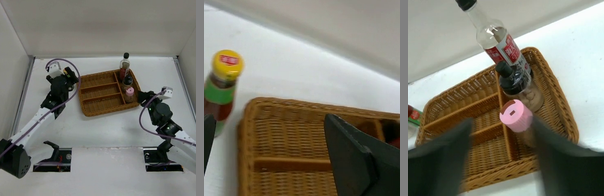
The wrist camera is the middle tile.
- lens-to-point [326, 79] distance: 56.4 cm
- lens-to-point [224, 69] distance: 22.9 cm
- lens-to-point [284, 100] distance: 40.1 cm
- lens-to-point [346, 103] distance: 55.5 cm
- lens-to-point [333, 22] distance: 57.2 cm
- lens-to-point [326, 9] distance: 54.2 cm
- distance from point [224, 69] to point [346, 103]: 37.5 cm
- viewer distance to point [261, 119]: 42.0 cm
